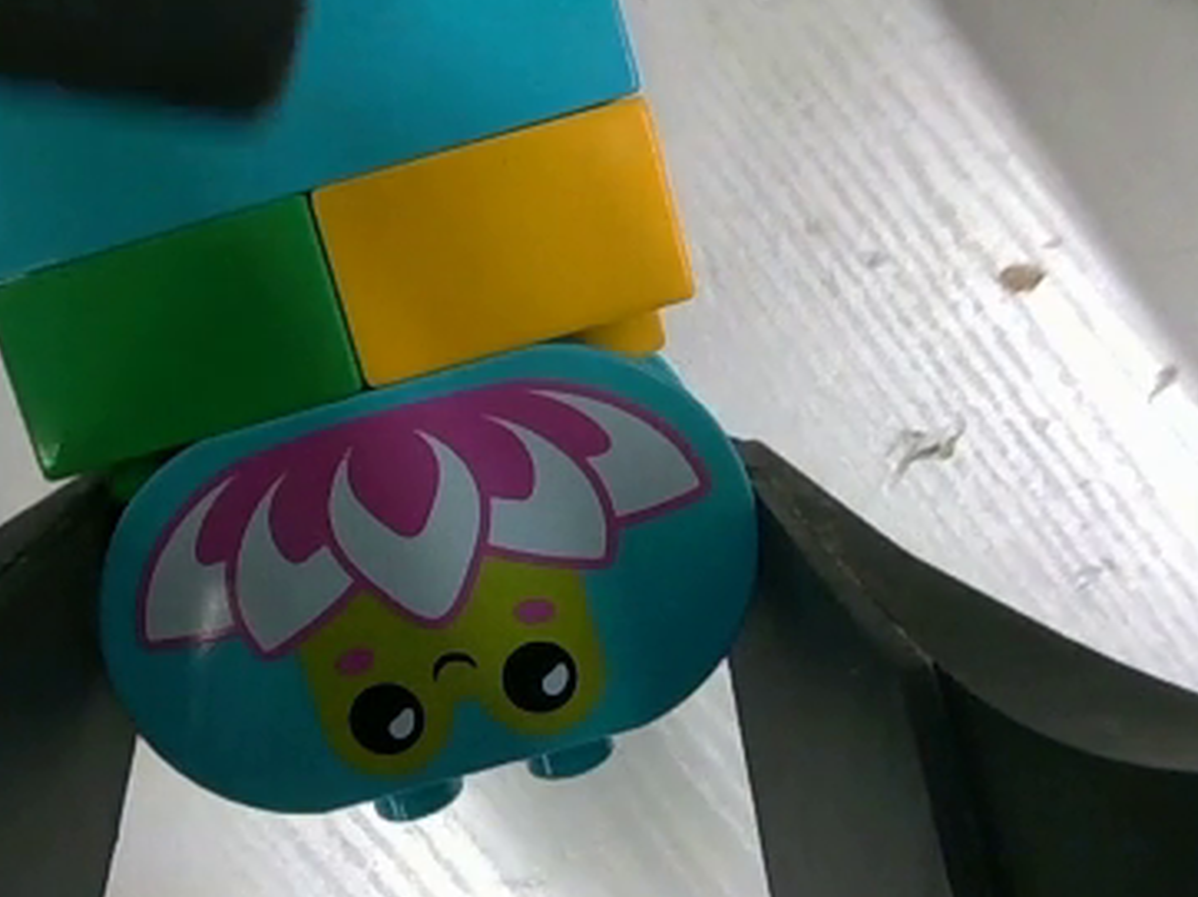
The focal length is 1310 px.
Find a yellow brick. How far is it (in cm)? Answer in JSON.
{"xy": [521, 239], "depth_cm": 11.3}
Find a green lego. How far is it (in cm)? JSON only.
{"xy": [173, 339], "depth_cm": 11.5}
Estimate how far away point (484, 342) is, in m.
0.114
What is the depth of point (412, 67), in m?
0.112
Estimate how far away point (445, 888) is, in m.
0.189
